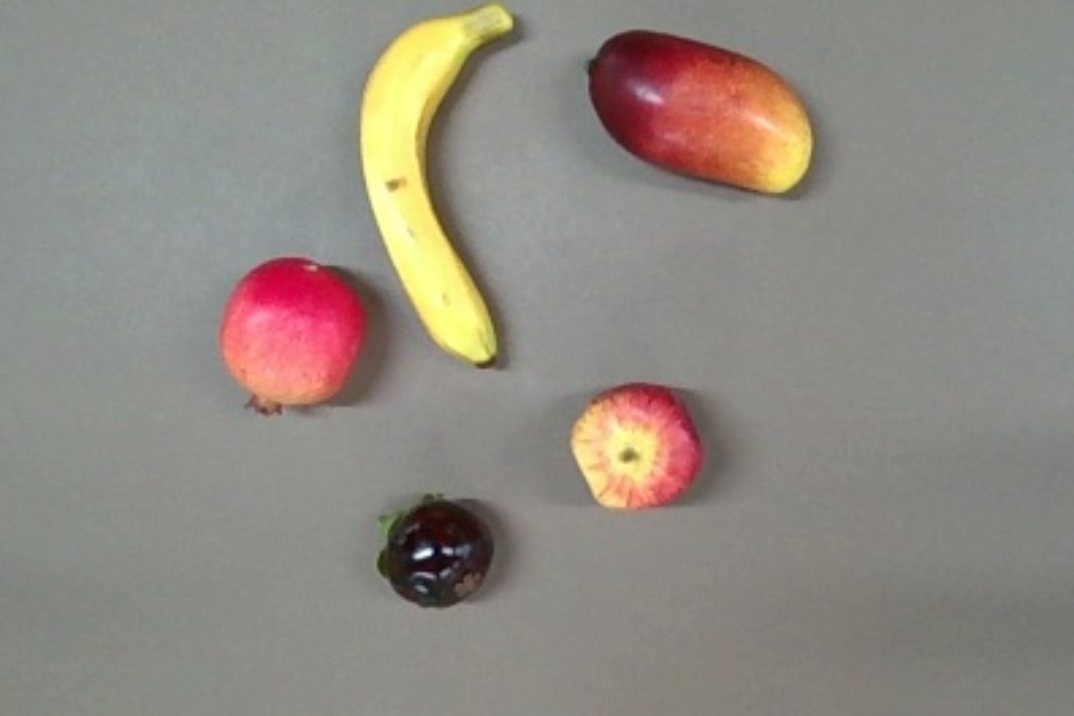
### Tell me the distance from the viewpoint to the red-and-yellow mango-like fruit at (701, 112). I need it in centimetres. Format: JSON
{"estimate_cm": 52.0}

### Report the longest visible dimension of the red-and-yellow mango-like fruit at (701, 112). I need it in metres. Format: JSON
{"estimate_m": 0.117}

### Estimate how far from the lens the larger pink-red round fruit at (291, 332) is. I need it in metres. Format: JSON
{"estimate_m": 0.544}

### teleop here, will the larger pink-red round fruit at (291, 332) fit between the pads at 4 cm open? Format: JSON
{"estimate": false}

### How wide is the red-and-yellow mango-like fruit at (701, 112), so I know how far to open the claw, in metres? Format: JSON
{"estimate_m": 0.063}

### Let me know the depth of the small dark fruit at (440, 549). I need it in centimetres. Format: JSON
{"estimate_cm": 57.2}

